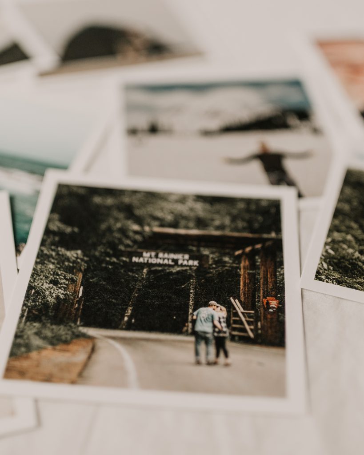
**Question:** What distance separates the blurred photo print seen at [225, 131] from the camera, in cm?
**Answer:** 25.0

